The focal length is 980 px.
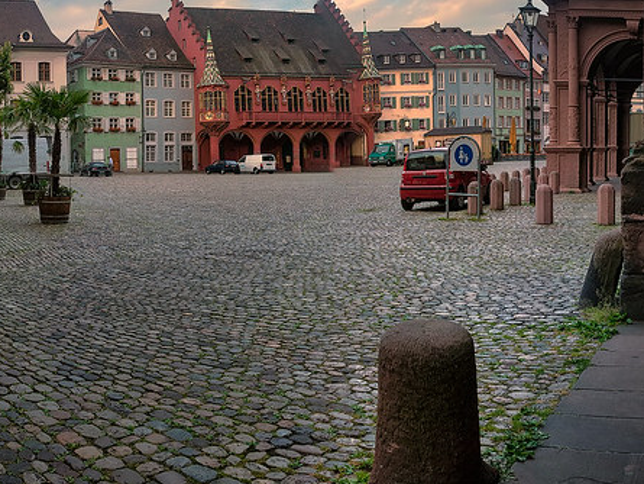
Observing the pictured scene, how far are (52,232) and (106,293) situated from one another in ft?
30.3

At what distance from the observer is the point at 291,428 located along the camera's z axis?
528 centimetres

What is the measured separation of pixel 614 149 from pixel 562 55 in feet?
32.6

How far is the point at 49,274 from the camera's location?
12.3m

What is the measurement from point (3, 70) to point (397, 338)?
59.1 metres

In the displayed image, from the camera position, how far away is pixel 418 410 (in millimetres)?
3718

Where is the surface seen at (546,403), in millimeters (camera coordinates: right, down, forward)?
(1239, 894, 5446)

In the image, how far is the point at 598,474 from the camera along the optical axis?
4146 mm

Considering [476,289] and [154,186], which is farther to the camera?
[154,186]

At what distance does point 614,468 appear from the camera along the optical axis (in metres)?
4.20

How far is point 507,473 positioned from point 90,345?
4261 mm

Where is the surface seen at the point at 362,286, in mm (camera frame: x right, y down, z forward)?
(449, 495, 10956)

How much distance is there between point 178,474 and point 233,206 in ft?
78.2

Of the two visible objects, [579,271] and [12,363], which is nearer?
[12,363]

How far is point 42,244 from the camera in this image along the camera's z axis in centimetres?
1669

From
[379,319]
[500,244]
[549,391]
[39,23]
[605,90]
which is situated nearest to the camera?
[549,391]

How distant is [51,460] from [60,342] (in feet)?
10.2

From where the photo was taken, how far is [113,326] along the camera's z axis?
27.8 ft

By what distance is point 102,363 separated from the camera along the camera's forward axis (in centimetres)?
694

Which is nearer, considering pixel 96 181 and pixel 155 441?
pixel 155 441

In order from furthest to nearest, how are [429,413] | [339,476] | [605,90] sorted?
[605,90]
[339,476]
[429,413]

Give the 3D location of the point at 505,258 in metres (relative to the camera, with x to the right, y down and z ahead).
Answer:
(2.48, 0.23, 13.31)

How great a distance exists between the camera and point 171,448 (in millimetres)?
4914
